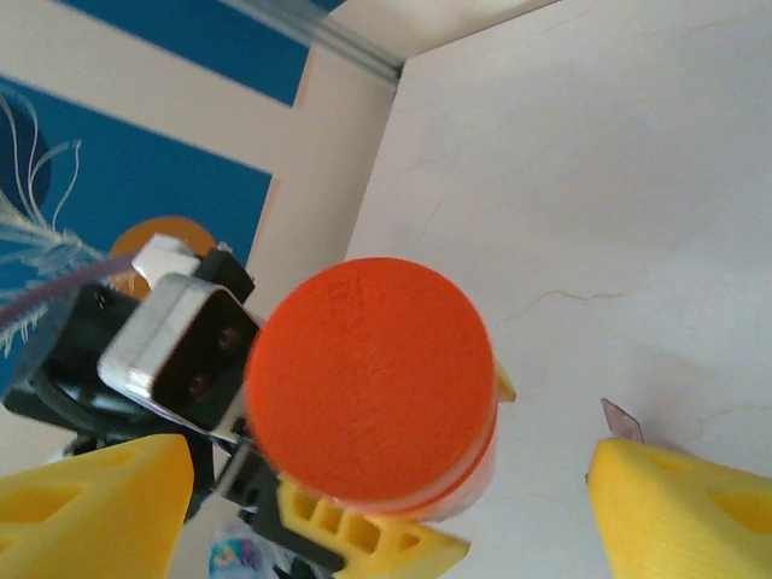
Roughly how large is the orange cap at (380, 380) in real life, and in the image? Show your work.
Actual span ~ 4.6 cm
Edges: (246, 380), (492, 380)
Span in the image = 492 - 246 = 246 px
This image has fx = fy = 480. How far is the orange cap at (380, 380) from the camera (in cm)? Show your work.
Distance from the camera = focal length * actual span / span in the image = 480 * 4.6 / 246 = 9.0 cm
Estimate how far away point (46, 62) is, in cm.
58.5
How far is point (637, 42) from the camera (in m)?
0.40
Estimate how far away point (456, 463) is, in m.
0.08
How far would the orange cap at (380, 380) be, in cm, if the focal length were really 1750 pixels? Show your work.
Distance from the camera = focal length * actual span / span in the image = 1750 * 4.6 / 246 = 32.7 cm
